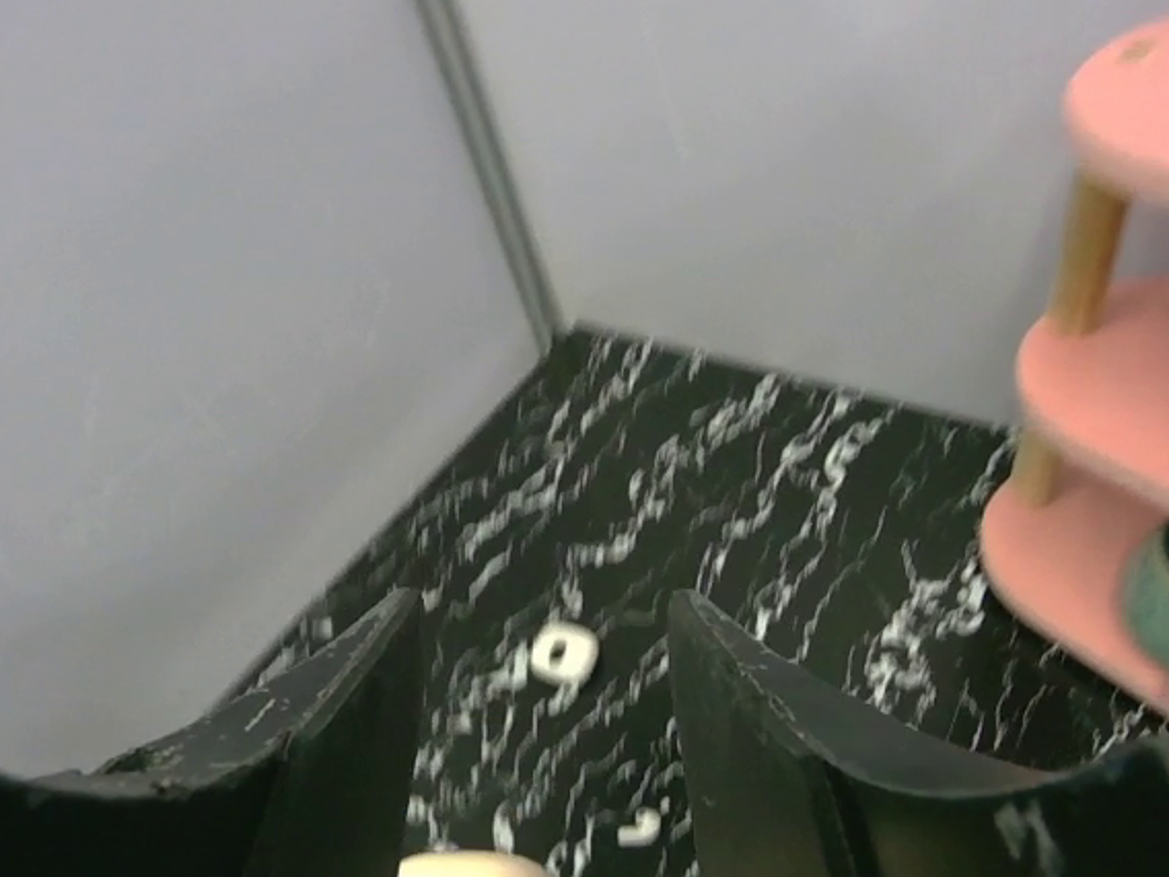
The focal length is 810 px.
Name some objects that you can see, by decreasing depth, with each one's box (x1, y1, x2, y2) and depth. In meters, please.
- small white square object: [529, 622, 599, 688]; 0.672 m
- small white plastic piece: [617, 807, 661, 848]; 0.569 m

